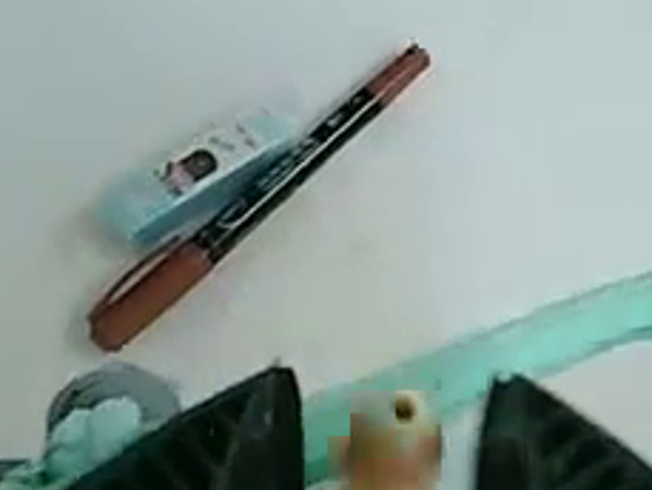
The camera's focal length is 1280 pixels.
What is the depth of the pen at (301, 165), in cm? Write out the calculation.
Physical span ≈ 13.8 cm
Endpoints: (91, 338), (428, 62)
Span in pixels = √((428 − 91)² + (338 − 62)²) = 436 px
Distance = focal length × physical span / span in pixels = 1280 × 13.8 / 436 = 40.5 cm
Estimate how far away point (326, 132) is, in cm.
40.6
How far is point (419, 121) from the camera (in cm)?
42.0
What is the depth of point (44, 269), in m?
0.394
